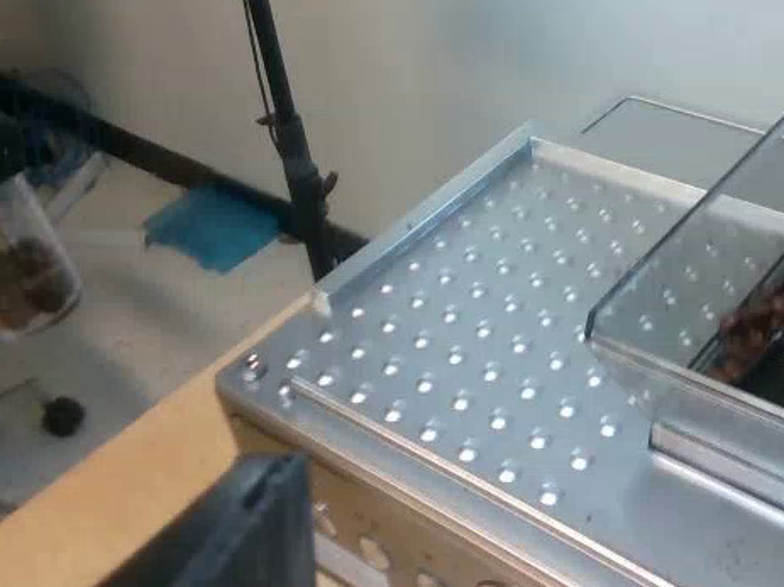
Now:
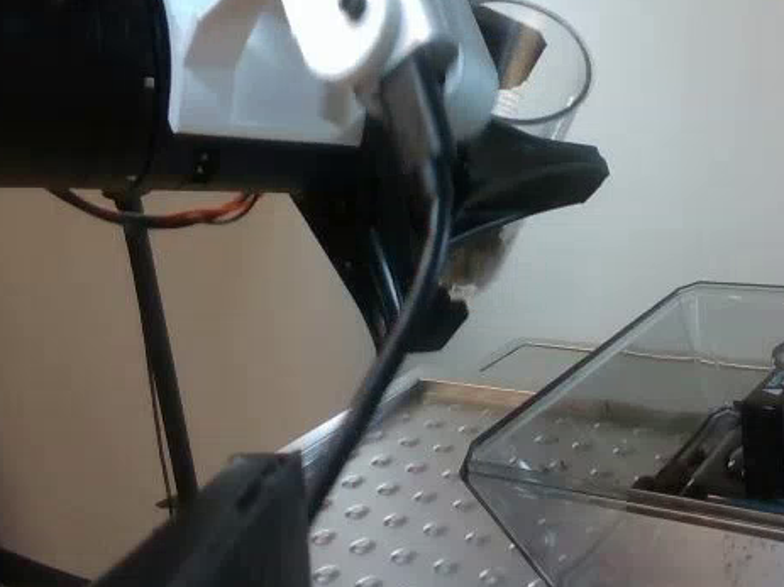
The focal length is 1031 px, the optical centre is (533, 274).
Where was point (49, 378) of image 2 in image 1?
out of view
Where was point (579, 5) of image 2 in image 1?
out of view
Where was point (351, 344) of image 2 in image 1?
out of view
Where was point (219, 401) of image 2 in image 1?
[305, 11]
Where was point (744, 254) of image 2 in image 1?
out of view
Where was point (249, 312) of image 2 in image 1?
out of view
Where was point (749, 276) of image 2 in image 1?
out of view
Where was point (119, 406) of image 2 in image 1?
[207, 3]
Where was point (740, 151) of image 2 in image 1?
out of view
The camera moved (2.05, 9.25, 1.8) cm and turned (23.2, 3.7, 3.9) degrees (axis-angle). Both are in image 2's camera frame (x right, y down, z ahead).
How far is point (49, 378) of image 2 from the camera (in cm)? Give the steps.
Same point in image 1: out of view, so can't triangulate
Depth by eye ~ 198.3 cm
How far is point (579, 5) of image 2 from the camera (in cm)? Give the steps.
Same point in image 1: out of view, so can't triangulate
Depth by eye ~ 121.3 cm
